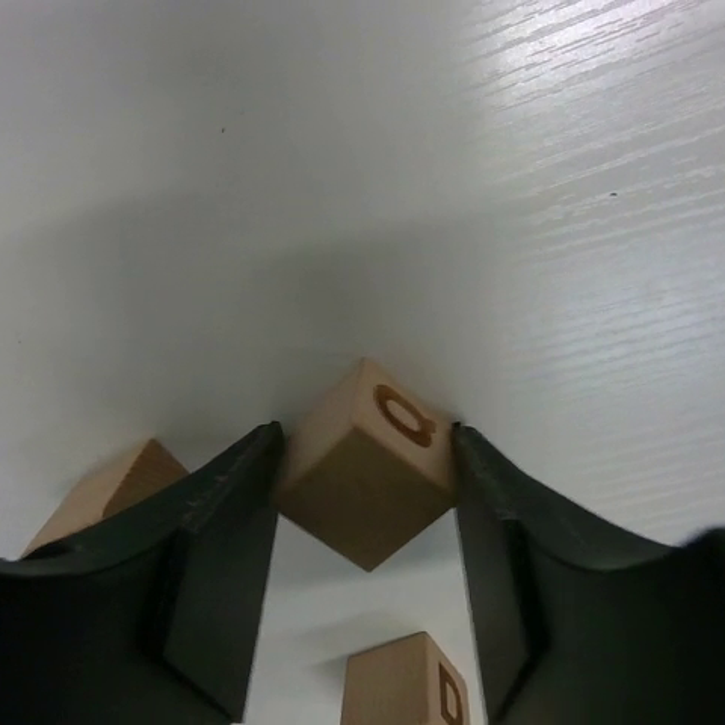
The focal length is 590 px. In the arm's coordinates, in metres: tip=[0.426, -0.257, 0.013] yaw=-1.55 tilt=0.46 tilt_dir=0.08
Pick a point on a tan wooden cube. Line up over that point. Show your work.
Tan wooden cube: at (363, 493)
Going straight down, the gripper lands at: (364, 436)
Error right in the image ≈ 0.002 m
Error up in the image ≈ 0.004 m
Image right, in the arm's axes = (cos(yaw), sin(yaw)) = (cos(-1.55), sin(-1.55)) = (0.021, -1.000)
Image up, in the arm's axes = (-sin(yaw), cos(yaw)) = (1.000, 0.021)
Move = error right × image right + error up × image up = 0.002 × (0.021, -1.000) + 0.004 × (1.000, 0.021) = (0.004, -0.002) m
New position = tip + move = (0.426, -0.257) + (0.004, -0.002) = (0.430, -0.259) m
Length of the move = √(0.004² + (-0.002)²) = 0.004 m
Lined up to begin with (within 0.02 m)? 0.004 < 0.02, so yes
